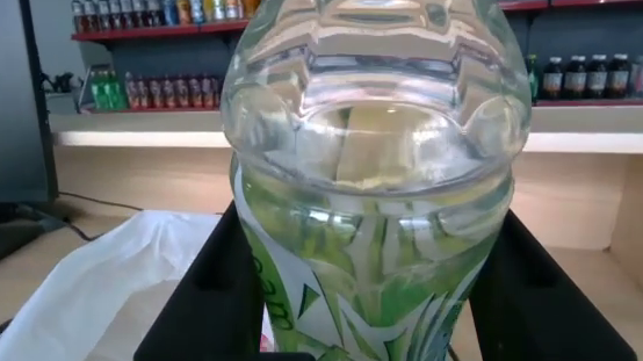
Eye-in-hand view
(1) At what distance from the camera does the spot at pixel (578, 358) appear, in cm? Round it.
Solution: Roughly 6 centimetres from the viewpoint.
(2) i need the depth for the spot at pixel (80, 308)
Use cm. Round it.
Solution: The depth is 32 centimetres.
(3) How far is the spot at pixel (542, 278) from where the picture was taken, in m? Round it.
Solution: I'd estimate 0.08 metres.
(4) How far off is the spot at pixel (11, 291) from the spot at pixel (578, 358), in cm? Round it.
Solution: approx 59 centimetres
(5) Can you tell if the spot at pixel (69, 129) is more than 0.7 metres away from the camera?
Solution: no
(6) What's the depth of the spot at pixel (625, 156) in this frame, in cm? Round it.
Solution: 41 centimetres from the camera.
